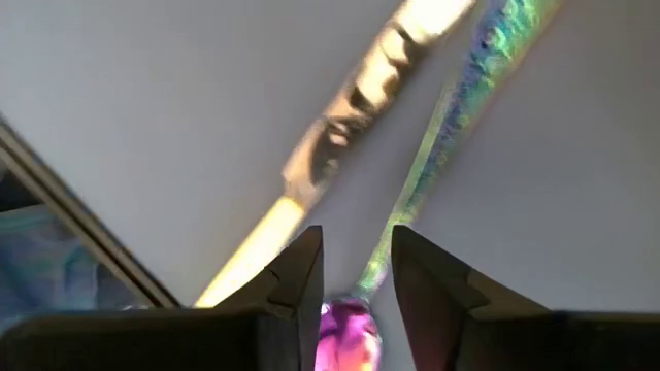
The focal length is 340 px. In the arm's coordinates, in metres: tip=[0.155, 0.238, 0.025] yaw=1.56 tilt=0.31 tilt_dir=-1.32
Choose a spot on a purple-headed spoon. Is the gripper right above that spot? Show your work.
Purple-headed spoon: pixel (443, 155)
Spot straight below the gripper: (380, 193)
Error right in the picture ≈ 0.023 m
Error up in the picture ≈ 0.020 m
Picture right, in the arm's axes = (cos(yaw), sin(yaw)) = (cos(1.56), sin(1.56)) = (0.011, 1.000)
Picture up, in the arm's axes = (-sin(yaw), cos(yaw)) = (-1.000, 0.011)
Move = error right * picture right + error up * picture up = 0.023 * (0.011, 1.000) + 0.020 * (-1.000, 0.011) = (-0.020, 0.023) m
Target = tip + move = (0.155, 0.238) + (-0.020, 0.023) = (0.135, 0.261) m
Length of the move = sqrt((-0.020)^2 + 0.023^2) = 0.030 m
Lined up (within 0.02 m)? 0.030 >= 0.02, so no
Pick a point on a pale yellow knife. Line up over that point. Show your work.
Pale yellow knife: pixel (330, 139)
Spot straight below the gripper: (380, 193)
Error right in the picture ≈ -0.022 m
Error up in the picture ≈ 0.022 m
Picture right, in the arm's axes = (cos(yaw), sin(yaw)) = (cos(1.56), sin(1.56)) = (0.011, 1.000)
Picture up, in the arm's axes = (-sin(yaw), cos(yaw)) = (-1.000, 0.011)
Move = error right * picture right + error up * picture up = -0.022 * (0.011, 1.000) + 0.022 * (-1.000, 0.011) = (-0.022, -0.022) m
Target = tip + move = (0.155, 0.238) + (-0.022, -0.022) = (0.133, 0.216) m
Length of the move = sqrt((-0.022)^2 + (-0.022)^2) = 0.031 m
Lined up already (within 0.02 m)? 0.031 >= 0.02, so no
